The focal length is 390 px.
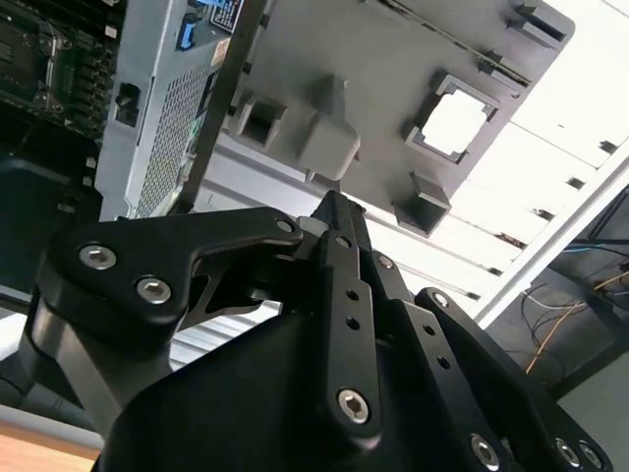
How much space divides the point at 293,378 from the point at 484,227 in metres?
0.375

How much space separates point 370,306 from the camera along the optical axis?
0.300 feet

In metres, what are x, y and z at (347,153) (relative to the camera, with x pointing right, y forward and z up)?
(0.019, 0.213, 0.044)

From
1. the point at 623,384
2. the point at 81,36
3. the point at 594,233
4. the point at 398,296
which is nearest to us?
the point at 398,296

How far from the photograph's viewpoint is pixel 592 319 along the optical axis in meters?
1.521

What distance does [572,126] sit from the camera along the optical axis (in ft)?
1.121

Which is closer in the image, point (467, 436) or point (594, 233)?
point (467, 436)

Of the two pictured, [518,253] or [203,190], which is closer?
[203,190]

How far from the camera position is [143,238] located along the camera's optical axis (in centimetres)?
8.2

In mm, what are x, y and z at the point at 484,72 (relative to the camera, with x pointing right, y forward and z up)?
(135, 305, 128)

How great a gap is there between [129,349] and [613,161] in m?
0.431

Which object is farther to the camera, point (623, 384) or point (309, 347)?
point (623, 384)

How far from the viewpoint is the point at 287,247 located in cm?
10.6

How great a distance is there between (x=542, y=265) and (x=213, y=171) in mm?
360

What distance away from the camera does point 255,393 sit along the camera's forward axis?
2.58 inches

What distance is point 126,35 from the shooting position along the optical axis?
0.163 m

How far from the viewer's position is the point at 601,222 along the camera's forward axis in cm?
121.5

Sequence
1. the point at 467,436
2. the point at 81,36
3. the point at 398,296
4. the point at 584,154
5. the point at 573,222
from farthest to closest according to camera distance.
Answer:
1. the point at 573,222
2. the point at 584,154
3. the point at 81,36
4. the point at 398,296
5. the point at 467,436

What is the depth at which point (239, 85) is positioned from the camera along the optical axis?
0.328 metres

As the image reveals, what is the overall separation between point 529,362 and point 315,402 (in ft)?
6.339

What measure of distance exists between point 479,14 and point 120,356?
0.336 meters

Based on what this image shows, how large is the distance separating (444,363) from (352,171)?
295mm

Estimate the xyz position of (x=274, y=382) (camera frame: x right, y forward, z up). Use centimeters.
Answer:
(-0.7, 6.9, -2.6)
